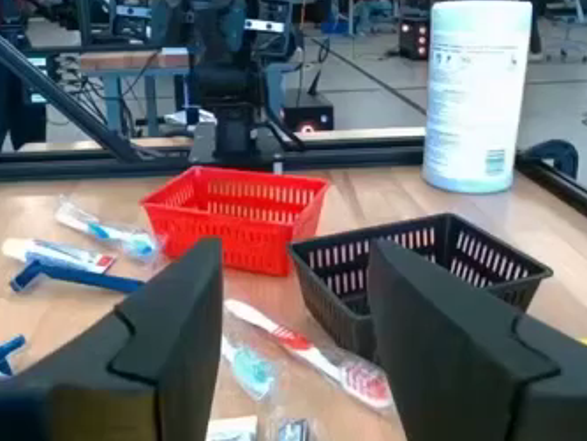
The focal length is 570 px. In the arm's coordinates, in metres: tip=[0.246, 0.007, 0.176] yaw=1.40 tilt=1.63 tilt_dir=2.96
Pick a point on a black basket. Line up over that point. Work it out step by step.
Black basket: at (445, 239)
Where the gripper would land: below the image
Error right in the image: about 0.148 m
Error up in the image: about 0.338 m
Image right, in the arm's axes = (cos(yaw), sin(yaw)) = (cos(1.40), sin(1.40)) = (0.170, 0.985)
Image up, in the arm's axes = (-sin(yaw), cos(yaw)) = (-0.985, 0.170)
Move = error right * image right + error up * image up = 0.148 * (0.170, 0.985) + 0.338 * (-0.985, 0.170) = (-0.308, 0.203) m
Goal = tip + move = (0.246, 0.007) + (-0.308, 0.203) = (-0.062, 0.210) m
Distance to move = sqrt((-0.308)^2 + 0.203^2) = 0.369 m
Lined up to begin with (within 0.02 m)? 0.369 >= 0.02, so no
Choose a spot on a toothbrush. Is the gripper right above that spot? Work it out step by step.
Toothbrush: at (362, 380)
Where the gripper would land: below the image
Error right in the image: about 0.053 m
Error up in the image: about 0.205 m
Image right, in the arm's axes = (cos(yaw), sin(yaw)) = (cos(1.40), sin(1.40)) = (0.170, 0.985)
Image up, in the arm's axes = (-sin(yaw), cos(yaw)) = (-0.985, 0.170)
Move = error right * image right + error up * image up = 0.053 * (0.170, 0.985) + 0.205 * (-0.985, 0.170) = (-0.193, 0.087) m
Goal = tip + move = (0.246, 0.007) + (-0.193, 0.087) = (0.053, 0.094) m
Distance to move = sqrt((-0.193)^2 + 0.087^2) = 0.212 m
Lined up (within 0.02 m)? 0.212 >= 0.02, so no
